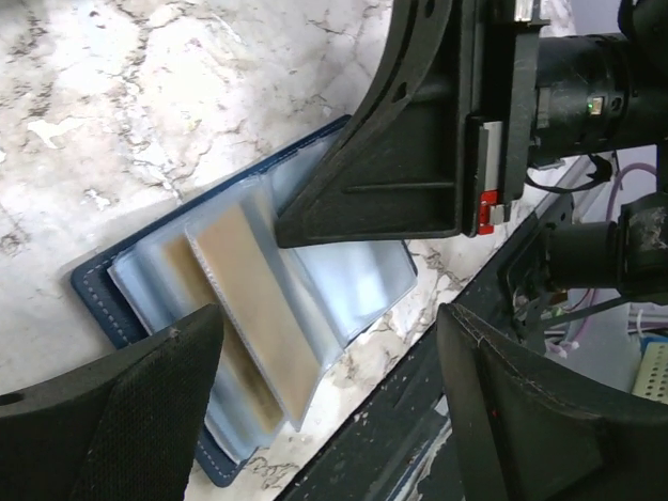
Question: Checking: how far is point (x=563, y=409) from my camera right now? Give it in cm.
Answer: 6.4

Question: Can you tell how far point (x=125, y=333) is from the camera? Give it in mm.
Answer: 161

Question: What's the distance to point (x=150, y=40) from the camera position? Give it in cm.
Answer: 17.8

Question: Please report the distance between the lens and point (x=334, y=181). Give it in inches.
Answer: 7.7

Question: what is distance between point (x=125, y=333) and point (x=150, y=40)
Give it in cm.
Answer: 11.0

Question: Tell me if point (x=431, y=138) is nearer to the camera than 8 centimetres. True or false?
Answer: false

